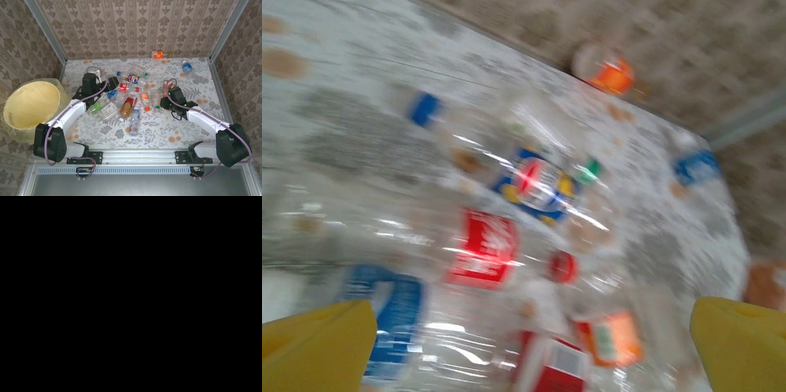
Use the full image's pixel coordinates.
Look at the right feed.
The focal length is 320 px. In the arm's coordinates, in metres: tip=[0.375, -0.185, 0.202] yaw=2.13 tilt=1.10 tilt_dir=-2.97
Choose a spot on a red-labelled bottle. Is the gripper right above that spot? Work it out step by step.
Red-labelled bottle: pixel (484, 246)
Where the gripper would land: (405, 344)
Offset right in the image: about 0.045 m
Offset up in the image: about 0.068 m
Image right, in the arm's axes = (cos(yaw), sin(yaw)) = (cos(2.13), sin(2.13)) = (-0.531, 0.848)
Image up, in the arm's axes = (-sin(yaw), cos(yaw)) = (-0.848, -0.531)
Move = offset right * image right + offset up * image up = 0.045 * (-0.531, 0.848) + 0.068 * (-0.848, -0.531) = (-0.082, 0.002) m
New position = tip + move = (0.375, -0.185) + (-0.082, 0.002) = (0.293, -0.183) m
Distance to move = sqrt((-0.082)^2 + 0.002^2) = 0.082 m
Lined up (within 0.02 m)? 0.082 >= 0.02, so no
